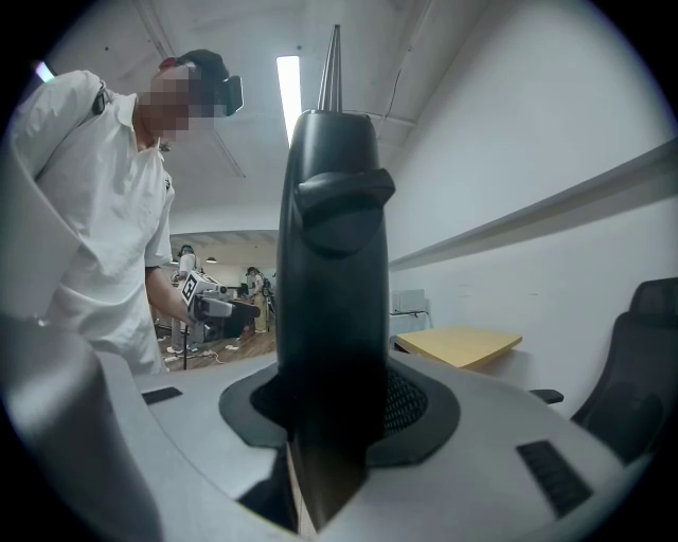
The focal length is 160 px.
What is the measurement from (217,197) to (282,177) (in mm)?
1572

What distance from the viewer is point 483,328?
3.339 feet

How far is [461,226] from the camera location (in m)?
1.229

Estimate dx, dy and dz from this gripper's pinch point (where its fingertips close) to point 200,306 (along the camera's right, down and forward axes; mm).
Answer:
(-276, 21, 154)

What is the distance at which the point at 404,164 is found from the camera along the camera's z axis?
2118 mm

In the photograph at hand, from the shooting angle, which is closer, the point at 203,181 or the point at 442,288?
the point at 442,288

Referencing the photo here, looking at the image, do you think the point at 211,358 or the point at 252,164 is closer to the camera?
the point at 211,358

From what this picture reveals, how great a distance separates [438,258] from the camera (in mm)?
1665

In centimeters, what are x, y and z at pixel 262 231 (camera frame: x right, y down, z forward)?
(-161.3, -81.7, 308.0)

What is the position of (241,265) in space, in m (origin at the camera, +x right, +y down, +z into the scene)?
(-3.829, -0.205, 5.613)

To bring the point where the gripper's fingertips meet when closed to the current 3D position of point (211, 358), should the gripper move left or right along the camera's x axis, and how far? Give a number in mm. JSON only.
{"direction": "left", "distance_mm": 1869}

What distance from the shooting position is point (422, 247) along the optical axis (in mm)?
1863

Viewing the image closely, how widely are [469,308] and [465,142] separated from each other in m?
1.518

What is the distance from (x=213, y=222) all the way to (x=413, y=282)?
408.0 centimetres

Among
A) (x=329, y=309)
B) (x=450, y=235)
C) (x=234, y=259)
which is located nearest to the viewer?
(x=329, y=309)

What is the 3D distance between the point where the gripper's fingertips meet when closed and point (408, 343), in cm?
105.3

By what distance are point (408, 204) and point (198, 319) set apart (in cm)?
251.8

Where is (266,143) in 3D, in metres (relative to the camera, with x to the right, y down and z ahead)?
(-1.273, -2.214, 2.192)

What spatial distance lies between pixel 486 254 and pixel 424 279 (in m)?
0.938

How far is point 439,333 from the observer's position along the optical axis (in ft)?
3.437

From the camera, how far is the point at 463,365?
0.508 metres

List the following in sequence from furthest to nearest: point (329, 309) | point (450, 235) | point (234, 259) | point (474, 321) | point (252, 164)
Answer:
point (234, 259) > point (252, 164) > point (450, 235) > point (474, 321) > point (329, 309)

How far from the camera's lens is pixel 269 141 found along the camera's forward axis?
2155 mm

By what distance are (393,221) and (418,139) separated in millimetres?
1354

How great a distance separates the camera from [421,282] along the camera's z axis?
78.83 inches

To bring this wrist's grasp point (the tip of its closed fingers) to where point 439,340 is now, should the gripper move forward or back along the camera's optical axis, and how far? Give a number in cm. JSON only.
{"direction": "forward", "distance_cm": 79.2}

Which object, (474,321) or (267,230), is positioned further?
(267,230)
